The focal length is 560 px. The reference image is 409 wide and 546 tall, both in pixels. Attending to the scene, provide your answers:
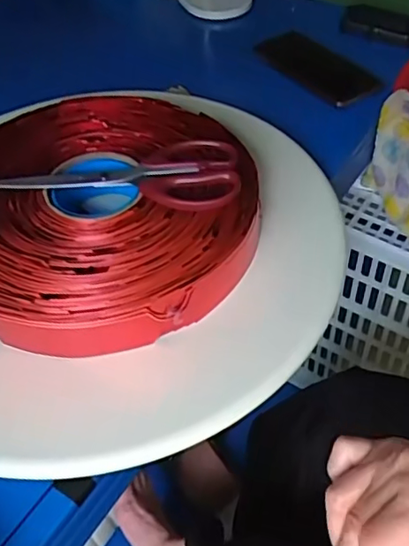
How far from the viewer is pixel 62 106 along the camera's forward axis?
0.55 metres

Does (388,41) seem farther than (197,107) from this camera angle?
Yes

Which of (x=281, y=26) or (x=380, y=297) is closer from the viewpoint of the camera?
(x=380, y=297)

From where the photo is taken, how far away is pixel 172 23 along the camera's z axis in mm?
829

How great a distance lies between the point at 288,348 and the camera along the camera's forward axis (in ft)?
1.35

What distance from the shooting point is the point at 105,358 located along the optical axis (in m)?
0.41

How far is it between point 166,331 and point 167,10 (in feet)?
2.00

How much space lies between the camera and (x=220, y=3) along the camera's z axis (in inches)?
31.36

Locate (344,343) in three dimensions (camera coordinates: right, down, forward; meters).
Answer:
(0.209, 0.104, 0.830)

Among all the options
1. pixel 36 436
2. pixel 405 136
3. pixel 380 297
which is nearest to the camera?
pixel 36 436

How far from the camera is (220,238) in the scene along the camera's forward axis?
16.81 inches

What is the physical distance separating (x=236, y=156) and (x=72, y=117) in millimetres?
172

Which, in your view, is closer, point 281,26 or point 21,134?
point 21,134

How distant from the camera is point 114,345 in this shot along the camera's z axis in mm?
416

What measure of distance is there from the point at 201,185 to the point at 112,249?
0.09m

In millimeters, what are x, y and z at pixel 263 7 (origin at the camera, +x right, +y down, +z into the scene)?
(86, -388, 798)

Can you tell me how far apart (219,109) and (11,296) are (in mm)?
307

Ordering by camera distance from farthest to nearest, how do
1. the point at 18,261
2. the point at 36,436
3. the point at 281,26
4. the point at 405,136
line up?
the point at 281,26 → the point at 405,136 → the point at 18,261 → the point at 36,436

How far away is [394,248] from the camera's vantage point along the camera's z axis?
0.64 m

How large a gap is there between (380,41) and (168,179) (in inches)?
17.57

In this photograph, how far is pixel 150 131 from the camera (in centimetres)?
51.8

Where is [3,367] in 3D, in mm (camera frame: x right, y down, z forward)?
(-138, 64, 415)

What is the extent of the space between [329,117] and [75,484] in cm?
44.6
